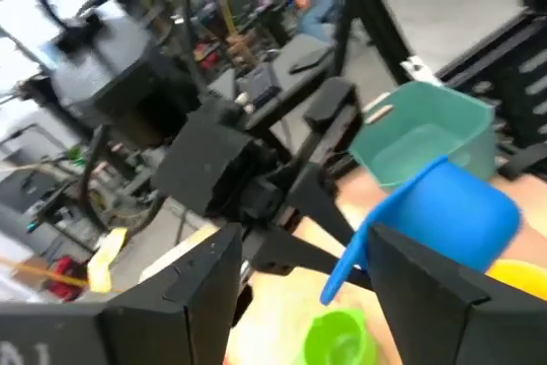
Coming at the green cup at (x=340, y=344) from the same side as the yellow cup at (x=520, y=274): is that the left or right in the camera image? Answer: right
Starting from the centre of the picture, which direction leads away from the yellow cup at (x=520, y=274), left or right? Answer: left
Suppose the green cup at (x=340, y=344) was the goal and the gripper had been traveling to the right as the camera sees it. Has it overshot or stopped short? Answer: stopped short
